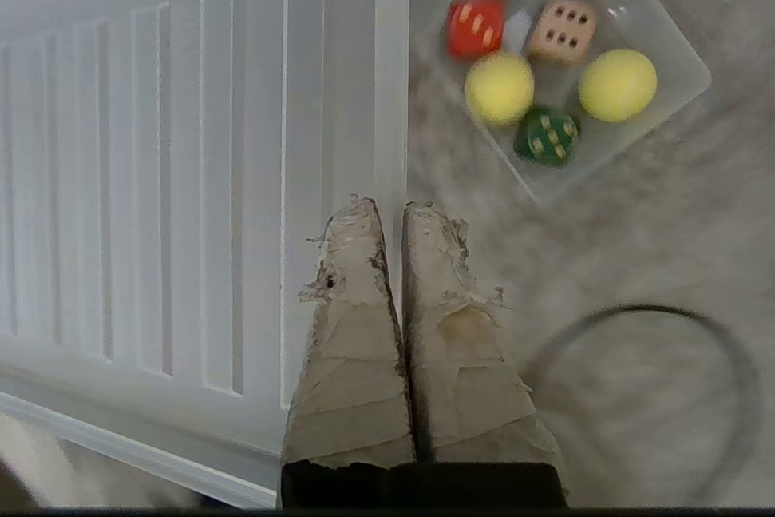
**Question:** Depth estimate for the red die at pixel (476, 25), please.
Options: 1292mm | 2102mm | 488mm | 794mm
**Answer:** 488mm

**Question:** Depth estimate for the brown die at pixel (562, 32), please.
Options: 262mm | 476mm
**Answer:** 476mm

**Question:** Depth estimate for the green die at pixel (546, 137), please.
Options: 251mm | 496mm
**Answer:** 496mm

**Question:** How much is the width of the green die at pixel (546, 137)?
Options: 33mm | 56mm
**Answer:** 56mm

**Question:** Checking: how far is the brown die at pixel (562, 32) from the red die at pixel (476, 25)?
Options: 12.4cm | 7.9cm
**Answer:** 7.9cm

